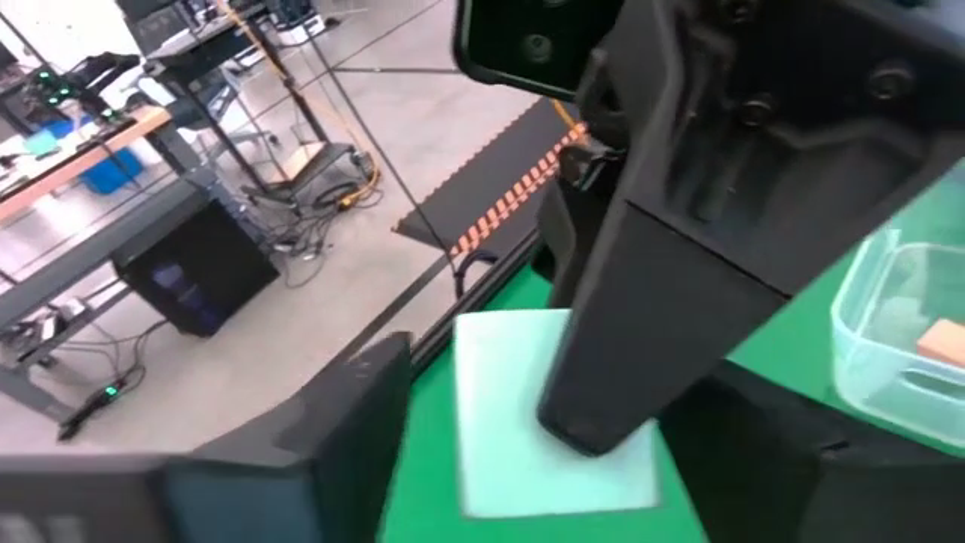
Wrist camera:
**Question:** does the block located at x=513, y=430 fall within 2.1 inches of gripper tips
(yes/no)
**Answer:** yes

